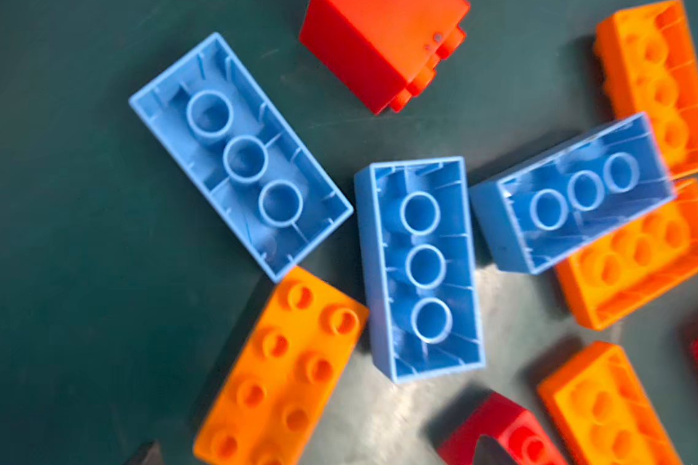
Swinging the camera right or left: which one points it more away from the blue lego at (203,107)?
Answer: Right.
If one person said the blue brick at (412,196) is left of the blue lego at (203,107) and another said the blue lego at (203,107) is left of the blue brick at (412,196), which claim would be wrong, the second claim or the first claim?
Answer: The first claim.
If the small orange lego at (277,391) rolls and bumps the blue brick at (412,196), does the blue brick at (412,196) get pushed left or right as the camera sees it?
Answer: Right.
If the photo were a map with north at the top, would the blue lego at (203,107) be south of the small orange lego at (277,391)?
Answer: No.
